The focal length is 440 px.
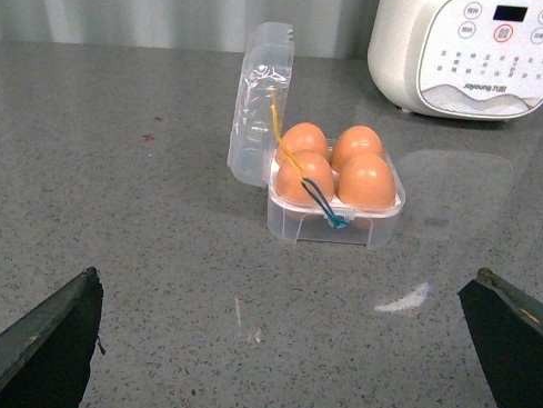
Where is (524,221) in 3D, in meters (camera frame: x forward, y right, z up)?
(0.384, 0.212, -0.015)

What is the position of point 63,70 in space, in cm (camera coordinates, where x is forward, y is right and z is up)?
(61.1, -29.8, 19.1)

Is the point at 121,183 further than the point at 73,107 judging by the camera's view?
No

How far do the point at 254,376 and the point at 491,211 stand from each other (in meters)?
0.266

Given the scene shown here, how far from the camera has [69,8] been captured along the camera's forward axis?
0.692 m

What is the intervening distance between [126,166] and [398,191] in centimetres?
23.9

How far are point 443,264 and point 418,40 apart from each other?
0.274 metres

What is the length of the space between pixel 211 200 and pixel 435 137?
0.943 ft

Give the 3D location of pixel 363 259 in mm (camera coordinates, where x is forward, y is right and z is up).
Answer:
(323, 65, -39)

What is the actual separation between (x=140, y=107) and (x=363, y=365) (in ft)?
1.299

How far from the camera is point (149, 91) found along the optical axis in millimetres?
563

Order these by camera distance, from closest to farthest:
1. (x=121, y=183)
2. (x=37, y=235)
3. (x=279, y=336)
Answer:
(x=279, y=336) < (x=37, y=235) < (x=121, y=183)

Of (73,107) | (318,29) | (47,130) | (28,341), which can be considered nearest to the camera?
(28,341)

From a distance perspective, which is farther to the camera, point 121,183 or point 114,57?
point 114,57

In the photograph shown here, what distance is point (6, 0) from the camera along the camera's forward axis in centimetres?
67.7

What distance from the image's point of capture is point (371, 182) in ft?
1.037

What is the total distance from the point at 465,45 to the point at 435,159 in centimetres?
12.7

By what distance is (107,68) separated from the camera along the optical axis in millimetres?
634

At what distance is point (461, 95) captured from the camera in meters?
0.505

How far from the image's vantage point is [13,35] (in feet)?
2.322

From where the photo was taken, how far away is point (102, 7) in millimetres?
694

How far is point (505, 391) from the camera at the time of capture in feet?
0.302
